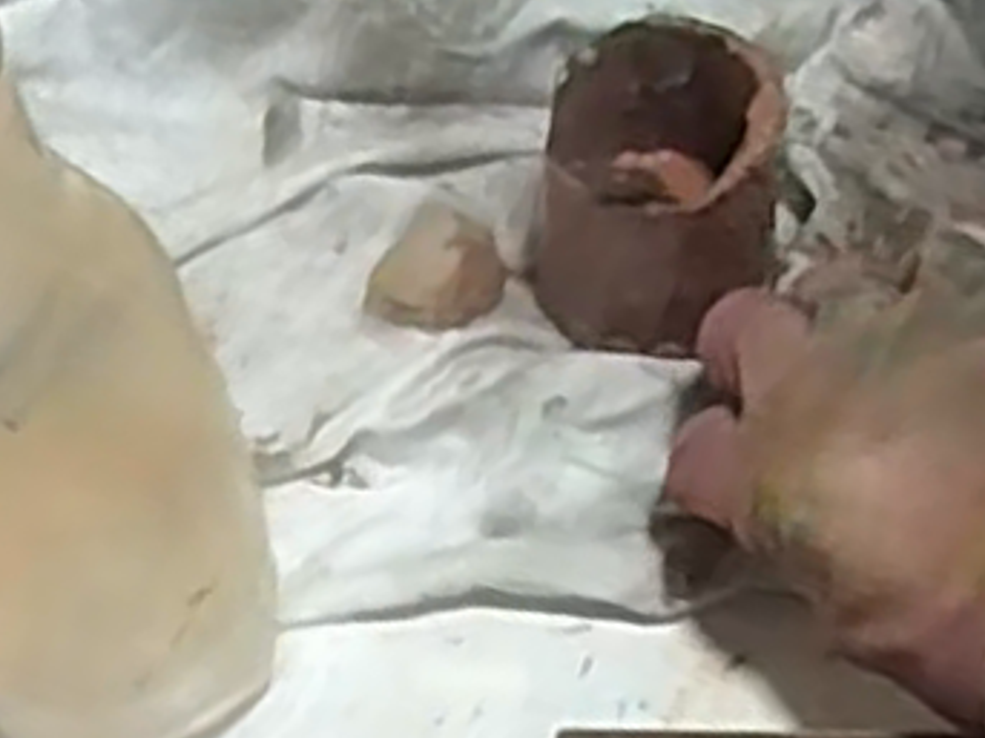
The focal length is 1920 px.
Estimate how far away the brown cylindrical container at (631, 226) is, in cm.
48.2
